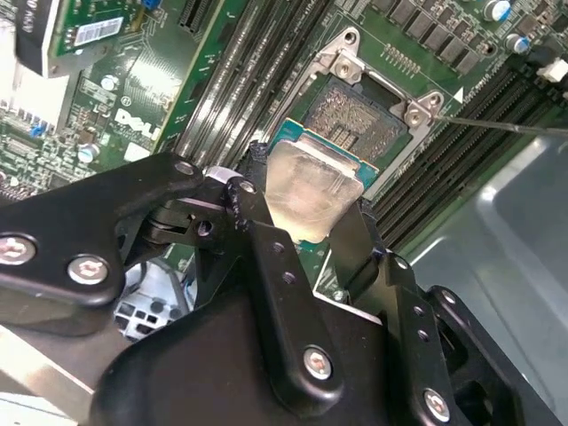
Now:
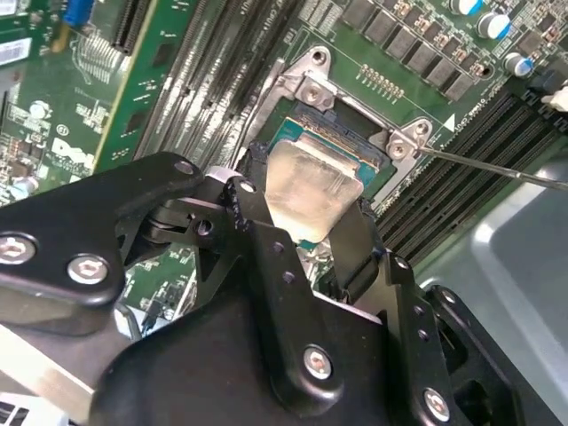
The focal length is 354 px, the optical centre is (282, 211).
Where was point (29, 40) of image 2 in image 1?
[122, 19]
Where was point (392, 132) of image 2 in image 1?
[410, 103]
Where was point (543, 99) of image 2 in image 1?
[538, 72]
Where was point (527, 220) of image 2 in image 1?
[525, 181]
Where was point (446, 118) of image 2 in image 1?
[456, 91]
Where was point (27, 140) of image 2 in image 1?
[95, 110]
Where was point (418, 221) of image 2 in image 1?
[430, 184]
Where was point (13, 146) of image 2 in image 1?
[82, 116]
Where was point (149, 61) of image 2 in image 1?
[216, 37]
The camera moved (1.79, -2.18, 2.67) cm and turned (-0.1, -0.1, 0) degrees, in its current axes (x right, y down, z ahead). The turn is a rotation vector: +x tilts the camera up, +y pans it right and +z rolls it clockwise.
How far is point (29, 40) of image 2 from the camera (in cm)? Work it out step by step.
In image 1: (122, 19)
Lens distortion: small
Corrected for the turn = (122, 19) rotated by (0.1, 0.1, 0) degrees = (123, 18)
Parallax in x = 123 - 29 = 94 px
Pixels from centre = 123 - 282 = -159 px
Depth = (focal length × move right - pixels from centre × move ahead) / parallax = (354 × 1.79 - (-159) × 2.67) / 94 = (633.66 - (-424.53)) / 94 = 1058.19 / 94 = 11.3 cm
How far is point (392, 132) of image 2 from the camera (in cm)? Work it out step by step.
In image 1: (410, 103)
Lens distortion: small
Corrected for the turn = (410, 103) rotated by (0.1, 0.1, 0) degrees = (411, 102)
Parallax in y = 102 - 132 = -30 px
Pixels from centre = 102 - 211 = -109 px
Depth = (focal length × move down - pixels from centre × move ahead) / parallax = (354 × (-2.18) - (-109) × 2.67) / (-30) = (-771.72 - (-291.03)) / (-30) = -480.69 / (-30) = 16.0 cm
